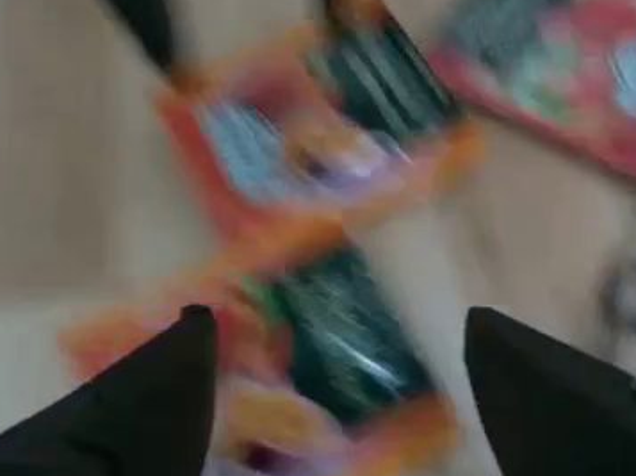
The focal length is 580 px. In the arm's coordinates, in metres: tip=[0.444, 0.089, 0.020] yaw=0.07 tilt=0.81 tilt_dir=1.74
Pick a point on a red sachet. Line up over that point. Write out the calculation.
Red sachet: at (594, 50)
Spot straight below the gripper: (345, 364)
Offset right in the image ≈ 0.076 m
Offset up in the image ≈ 0.090 m
Image right, in the arm's axes = (cos(yaw), sin(yaw)) = (cos(0.07), sin(0.07)) = (0.998, 0.070)
Image up, in the arm's axes = (-sin(yaw), cos(yaw)) = (-0.070, 0.998)
Move = offset right · image right + offset up · image up = 0.076 · (0.998, 0.070) + 0.090 · (-0.070, 0.998) = (0.070, 0.095) m
Target = tip + move = (0.444, 0.089) + (0.070, 0.095) = (0.514, 0.184) m
Distance to move = √(0.070² + 0.095²) = 0.118 m
Lined up before the move (within 0.02 m)? 0.118 ≥ 0.02, so no
